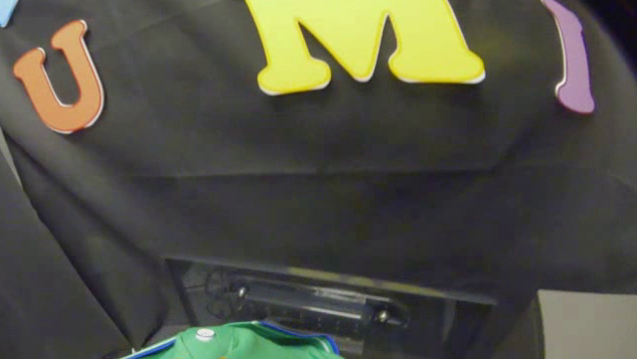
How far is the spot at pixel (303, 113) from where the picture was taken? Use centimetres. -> 54.9 centimetres
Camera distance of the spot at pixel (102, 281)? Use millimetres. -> 895 millimetres
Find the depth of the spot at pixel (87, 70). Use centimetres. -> 55.0 centimetres
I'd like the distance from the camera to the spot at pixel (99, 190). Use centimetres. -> 70.6 centimetres
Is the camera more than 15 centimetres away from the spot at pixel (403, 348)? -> Yes
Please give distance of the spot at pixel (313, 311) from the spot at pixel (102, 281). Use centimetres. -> 99.1 centimetres
